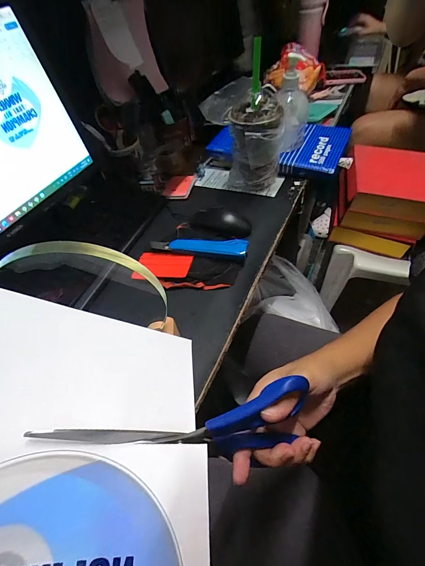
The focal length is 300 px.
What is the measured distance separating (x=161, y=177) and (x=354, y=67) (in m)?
0.889

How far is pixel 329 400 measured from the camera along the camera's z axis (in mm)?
309

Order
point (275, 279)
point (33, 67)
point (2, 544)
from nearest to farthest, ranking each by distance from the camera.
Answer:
point (2, 544)
point (33, 67)
point (275, 279)

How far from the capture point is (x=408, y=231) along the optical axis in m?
0.788

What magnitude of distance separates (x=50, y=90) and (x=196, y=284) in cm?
41.6

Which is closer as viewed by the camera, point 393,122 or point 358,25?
point 393,122

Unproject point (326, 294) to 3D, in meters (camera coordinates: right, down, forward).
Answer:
(0.370, 0.037, 0.964)

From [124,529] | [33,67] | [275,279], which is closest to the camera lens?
[124,529]

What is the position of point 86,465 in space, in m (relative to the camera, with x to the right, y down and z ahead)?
(-0.093, 0.134, 0.219)

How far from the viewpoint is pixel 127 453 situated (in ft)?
0.761

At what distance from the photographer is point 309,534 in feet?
1.308

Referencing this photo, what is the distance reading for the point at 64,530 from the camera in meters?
0.195

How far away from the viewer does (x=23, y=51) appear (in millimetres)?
466

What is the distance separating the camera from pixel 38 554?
18.3 centimetres

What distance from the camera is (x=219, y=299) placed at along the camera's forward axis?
48.6 cm

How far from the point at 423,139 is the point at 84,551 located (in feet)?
4.526

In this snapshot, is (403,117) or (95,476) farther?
(403,117)

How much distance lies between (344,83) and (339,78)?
0.93 inches

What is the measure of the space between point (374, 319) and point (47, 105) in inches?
24.23

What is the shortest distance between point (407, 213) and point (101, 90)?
761mm

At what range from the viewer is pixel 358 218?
0.789 m

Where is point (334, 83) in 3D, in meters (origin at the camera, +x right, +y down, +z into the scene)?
(0.396, -0.647, 0.963)

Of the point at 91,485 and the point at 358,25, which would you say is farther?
the point at 358,25
